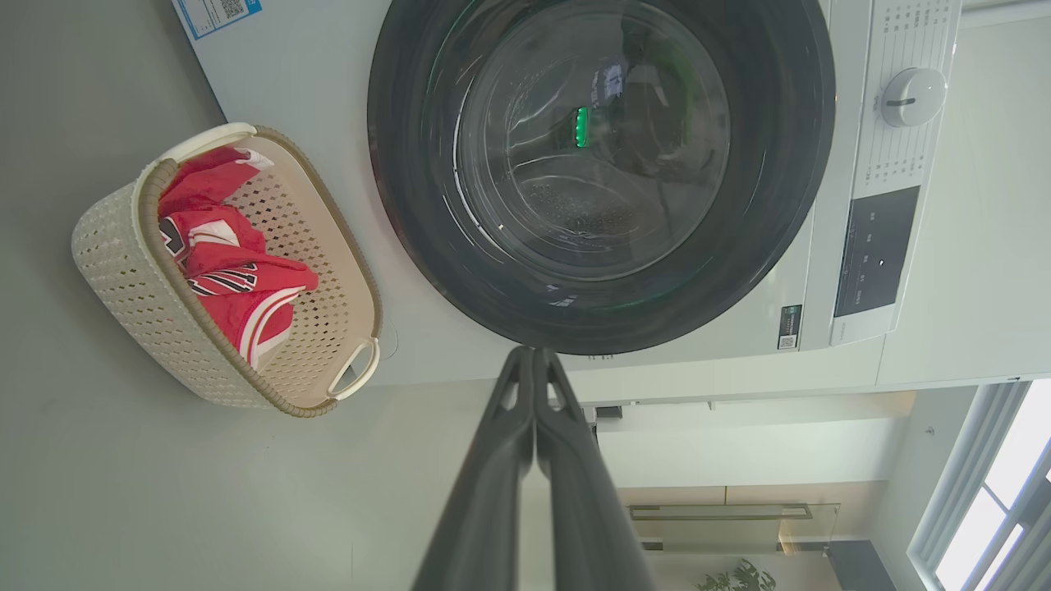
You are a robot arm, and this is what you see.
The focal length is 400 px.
To fix the centring error on the basket located at (x=282, y=199), should the camera be rotated right or left?
left
To centre the basket located at (x=282, y=199) in the next shot, should the wrist yaw right or left?
left
